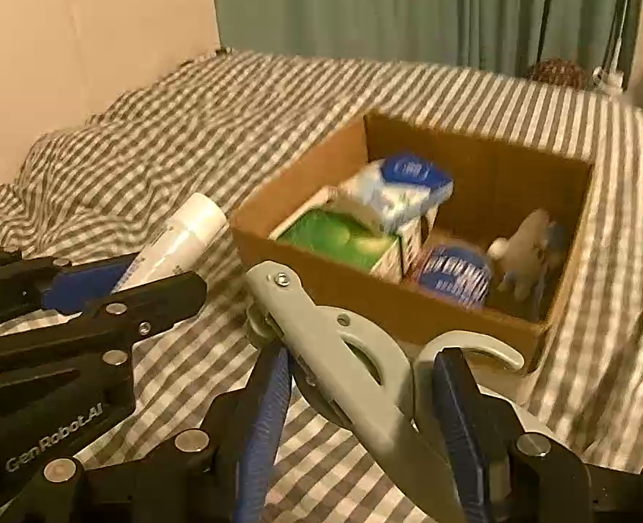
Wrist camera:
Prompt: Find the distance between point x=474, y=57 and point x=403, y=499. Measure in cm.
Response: 237.0 cm.

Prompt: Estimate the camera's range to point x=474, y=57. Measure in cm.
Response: 212.6 cm.

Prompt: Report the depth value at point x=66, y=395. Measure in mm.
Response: 98 mm.

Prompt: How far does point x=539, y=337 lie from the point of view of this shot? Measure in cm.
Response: 20.8 cm.

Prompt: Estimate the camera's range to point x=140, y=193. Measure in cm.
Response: 52.0 cm.

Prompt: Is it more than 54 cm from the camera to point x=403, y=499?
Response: Nope.

